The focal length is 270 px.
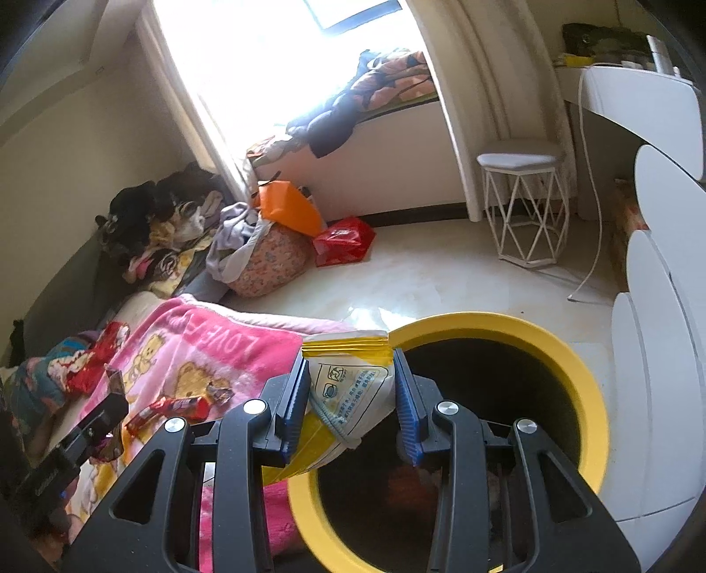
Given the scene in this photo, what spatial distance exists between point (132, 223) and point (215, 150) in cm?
75.0

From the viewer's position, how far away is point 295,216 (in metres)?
1.496

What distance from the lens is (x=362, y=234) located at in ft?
5.035

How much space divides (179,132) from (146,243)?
97.4cm

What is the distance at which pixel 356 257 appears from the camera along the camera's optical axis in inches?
57.94

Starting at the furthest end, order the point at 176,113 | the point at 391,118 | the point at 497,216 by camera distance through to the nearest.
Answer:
the point at 176,113, the point at 391,118, the point at 497,216

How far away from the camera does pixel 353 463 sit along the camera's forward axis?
251mm

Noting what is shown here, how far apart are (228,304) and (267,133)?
1.303 meters

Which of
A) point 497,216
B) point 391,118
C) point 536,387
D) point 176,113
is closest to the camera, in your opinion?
point 536,387

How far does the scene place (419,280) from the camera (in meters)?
1.147

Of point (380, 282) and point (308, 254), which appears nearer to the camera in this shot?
point (380, 282)

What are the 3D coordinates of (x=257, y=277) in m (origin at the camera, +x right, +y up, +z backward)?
(-0.540, 0.069, -1.495)

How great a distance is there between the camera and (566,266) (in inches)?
31.72

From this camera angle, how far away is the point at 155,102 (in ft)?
5.172

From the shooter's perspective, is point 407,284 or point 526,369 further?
point 407,284

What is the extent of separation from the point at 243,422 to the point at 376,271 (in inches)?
50.38

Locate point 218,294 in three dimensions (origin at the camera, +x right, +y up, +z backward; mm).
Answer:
(-889, -32, -1662)

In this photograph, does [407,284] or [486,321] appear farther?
[407,284]

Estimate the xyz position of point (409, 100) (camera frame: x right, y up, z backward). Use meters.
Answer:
(0.267, 0.873, -1.005)

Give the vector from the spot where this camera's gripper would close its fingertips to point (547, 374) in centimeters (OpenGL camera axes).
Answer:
(17.6, -4.1, -5.8)

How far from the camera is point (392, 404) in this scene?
10.0cm

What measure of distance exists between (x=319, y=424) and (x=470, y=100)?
3.744 ft

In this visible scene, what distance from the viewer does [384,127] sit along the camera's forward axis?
116.5 cm

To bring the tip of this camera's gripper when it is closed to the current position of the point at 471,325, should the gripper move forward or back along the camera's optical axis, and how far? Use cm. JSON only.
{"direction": "forward", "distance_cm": 11.9}

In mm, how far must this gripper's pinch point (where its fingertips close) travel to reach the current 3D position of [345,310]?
1076

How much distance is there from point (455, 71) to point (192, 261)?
1801 mm

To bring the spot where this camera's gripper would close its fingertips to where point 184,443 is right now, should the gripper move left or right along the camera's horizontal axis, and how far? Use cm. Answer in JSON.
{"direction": "left", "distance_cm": 4.9}
